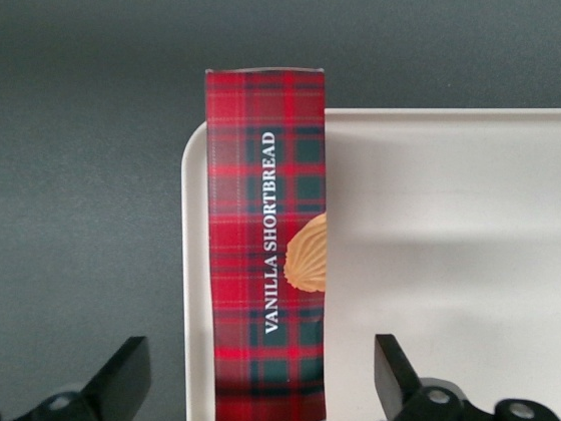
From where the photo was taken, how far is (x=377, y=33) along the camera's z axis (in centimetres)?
23.3

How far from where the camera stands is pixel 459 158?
0.761 feet

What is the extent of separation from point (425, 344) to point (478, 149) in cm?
12.2

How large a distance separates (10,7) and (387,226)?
255mm

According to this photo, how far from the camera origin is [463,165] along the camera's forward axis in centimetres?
23.2

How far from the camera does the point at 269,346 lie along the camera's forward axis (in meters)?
0.133

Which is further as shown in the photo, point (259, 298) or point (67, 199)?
point (67, 199)

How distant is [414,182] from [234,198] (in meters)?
0.139

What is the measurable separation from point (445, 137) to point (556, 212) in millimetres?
82

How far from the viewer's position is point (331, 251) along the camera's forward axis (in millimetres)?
230

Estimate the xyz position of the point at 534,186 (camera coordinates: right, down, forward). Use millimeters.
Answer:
(155, -14, 232)

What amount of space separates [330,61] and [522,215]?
0.489 ft

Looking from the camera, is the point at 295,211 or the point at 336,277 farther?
the point at 336,277

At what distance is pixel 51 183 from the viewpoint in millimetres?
231

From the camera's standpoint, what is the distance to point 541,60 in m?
0.234

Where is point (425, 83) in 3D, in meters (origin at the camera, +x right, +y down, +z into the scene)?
(0.088, -0.077, 0.233)

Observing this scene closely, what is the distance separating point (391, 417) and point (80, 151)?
0.700 ft

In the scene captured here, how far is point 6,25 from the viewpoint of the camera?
0.230m

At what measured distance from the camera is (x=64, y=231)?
231mm

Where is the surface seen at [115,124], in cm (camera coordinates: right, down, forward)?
(-9.7, -5.1, 23.1)
